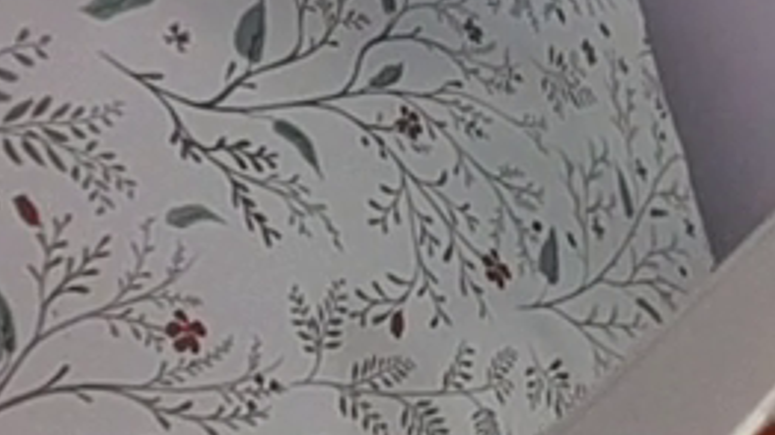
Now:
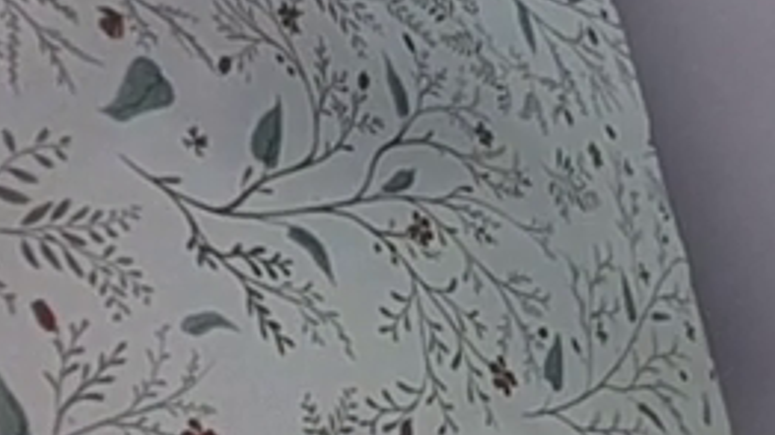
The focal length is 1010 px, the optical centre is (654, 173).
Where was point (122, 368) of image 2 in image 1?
[107, 261]
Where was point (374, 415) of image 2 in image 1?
[364, 307]
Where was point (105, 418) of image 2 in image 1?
[89, 310]
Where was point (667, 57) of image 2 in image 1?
out of view
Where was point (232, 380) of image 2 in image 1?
[217, 271]
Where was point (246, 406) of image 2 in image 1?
[233, 298]
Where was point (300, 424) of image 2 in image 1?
[288, 315]
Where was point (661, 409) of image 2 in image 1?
[660, 305]
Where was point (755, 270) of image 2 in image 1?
[755, 168]
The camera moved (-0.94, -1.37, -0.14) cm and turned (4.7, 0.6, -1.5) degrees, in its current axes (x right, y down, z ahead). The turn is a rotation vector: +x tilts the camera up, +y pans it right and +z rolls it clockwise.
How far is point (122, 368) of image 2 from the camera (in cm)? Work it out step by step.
Same point in image 1: (107, 261)
Lens distortion: too large to triangulate
Depth by eye ≈ 25.9 cm
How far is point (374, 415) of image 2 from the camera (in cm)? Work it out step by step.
Same point in image 1: (364, 307)
Lens distortion: too large to triangulate
Depth by eye ≈ 35.4 cm
